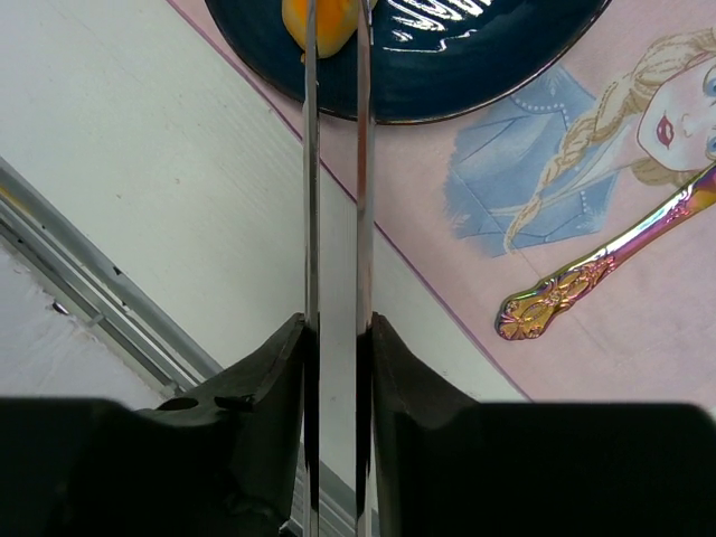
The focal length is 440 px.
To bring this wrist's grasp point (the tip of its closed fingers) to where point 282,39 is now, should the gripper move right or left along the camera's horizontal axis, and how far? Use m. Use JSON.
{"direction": "left", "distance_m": 0.025}

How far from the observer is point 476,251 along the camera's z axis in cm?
22.5

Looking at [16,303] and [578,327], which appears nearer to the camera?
[578,327]

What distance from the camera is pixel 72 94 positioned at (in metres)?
0.23

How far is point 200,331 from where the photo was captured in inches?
10.59

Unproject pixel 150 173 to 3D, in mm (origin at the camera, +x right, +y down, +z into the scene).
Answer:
(-114, -55, 238)

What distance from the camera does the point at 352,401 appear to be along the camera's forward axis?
0.27 meters

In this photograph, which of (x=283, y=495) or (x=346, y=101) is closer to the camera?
(x=283, y=495)

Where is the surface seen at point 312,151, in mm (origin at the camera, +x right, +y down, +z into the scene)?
(-23, -62, 220)

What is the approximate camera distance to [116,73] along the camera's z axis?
8.75 inches

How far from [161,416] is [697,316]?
0.25 m

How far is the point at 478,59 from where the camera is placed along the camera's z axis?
171 mm

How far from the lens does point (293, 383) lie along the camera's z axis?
0.11m

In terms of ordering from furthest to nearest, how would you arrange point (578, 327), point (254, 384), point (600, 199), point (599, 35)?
1. point (578, 327)
2. point (600, 199)
3. point (599, 35)
4. point (254, 384)

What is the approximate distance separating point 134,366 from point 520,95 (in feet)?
0.89

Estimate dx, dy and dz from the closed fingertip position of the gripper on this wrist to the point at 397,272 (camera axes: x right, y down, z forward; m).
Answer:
(0.027, -0.018, 0.086)

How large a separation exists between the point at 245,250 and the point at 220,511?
193mm

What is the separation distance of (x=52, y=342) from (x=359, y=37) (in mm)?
265

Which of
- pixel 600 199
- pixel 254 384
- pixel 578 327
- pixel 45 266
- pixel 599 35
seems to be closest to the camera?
pixel 254 384

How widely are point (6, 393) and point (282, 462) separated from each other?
0.31 meters

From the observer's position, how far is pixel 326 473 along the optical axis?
0.29m

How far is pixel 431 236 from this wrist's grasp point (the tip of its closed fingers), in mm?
95

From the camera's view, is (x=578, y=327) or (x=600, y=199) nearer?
(x=600, y=199)

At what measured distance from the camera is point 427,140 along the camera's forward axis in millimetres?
209

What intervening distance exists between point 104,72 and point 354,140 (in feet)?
0.44

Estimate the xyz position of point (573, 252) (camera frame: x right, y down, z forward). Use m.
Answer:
(0.107, -0.011, 0.217)

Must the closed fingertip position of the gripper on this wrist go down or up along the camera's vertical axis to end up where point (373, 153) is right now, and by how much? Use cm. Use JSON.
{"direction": "up", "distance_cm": 7.6}
